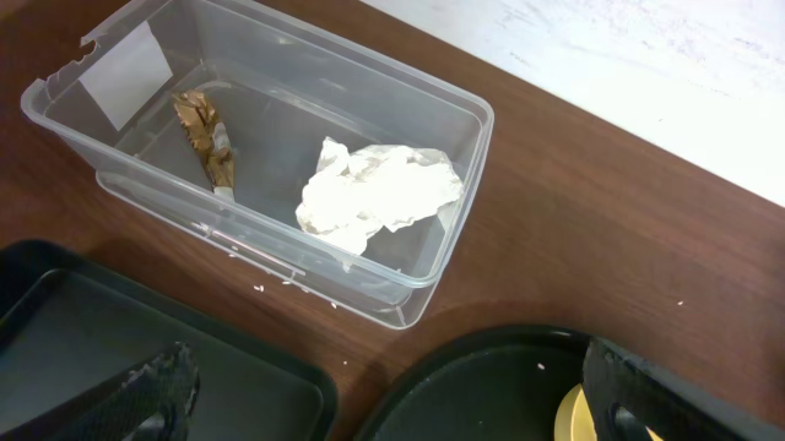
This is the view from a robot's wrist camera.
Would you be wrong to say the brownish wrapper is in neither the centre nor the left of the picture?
Yes
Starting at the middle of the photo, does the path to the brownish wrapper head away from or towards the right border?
Away from
